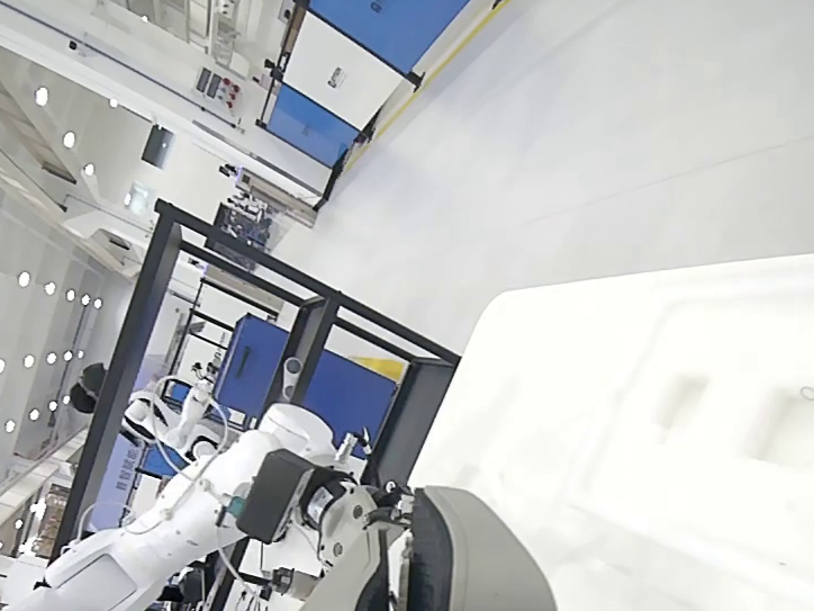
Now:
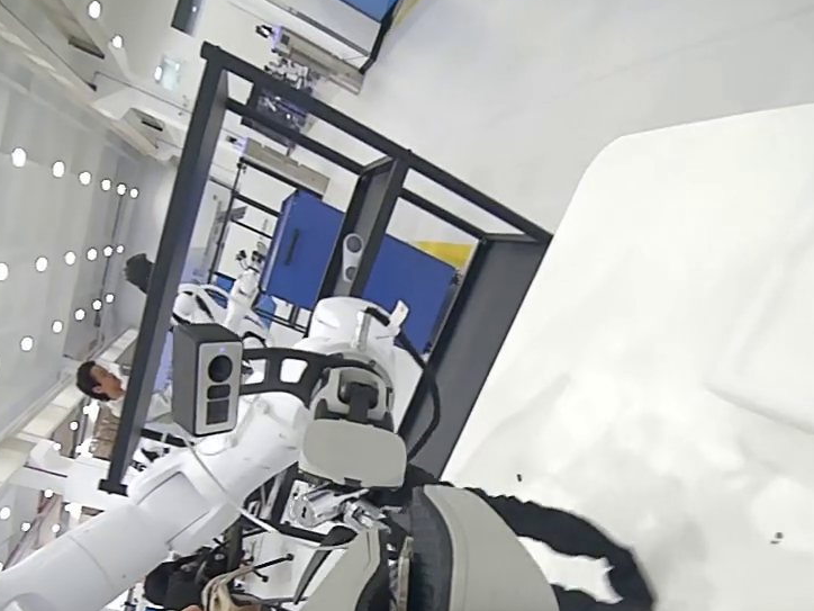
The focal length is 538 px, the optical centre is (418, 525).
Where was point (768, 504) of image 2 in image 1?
[615, 600]
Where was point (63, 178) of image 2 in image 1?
[28, 287]
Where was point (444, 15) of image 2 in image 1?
[388, 165]
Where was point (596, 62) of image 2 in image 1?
[516, 210]
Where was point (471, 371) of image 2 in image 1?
[405, 466]
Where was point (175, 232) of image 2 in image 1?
[125, 355]
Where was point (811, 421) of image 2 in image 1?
[636, 530]
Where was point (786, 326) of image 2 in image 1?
[619, 453]
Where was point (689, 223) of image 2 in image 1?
[557, 364]
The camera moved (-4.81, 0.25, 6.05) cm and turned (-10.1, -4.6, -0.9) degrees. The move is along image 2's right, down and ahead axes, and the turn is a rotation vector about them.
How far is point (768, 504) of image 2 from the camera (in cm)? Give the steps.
Match in image 1: (615, 600)
Lens distortion: too large to triangulate
Estimated depth ~ 37.0 cm
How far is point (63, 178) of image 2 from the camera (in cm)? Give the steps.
Match in image 1: (28, 287)
Lens distortion: too large to triangulate
Estimated depth ~ 546.8 cm
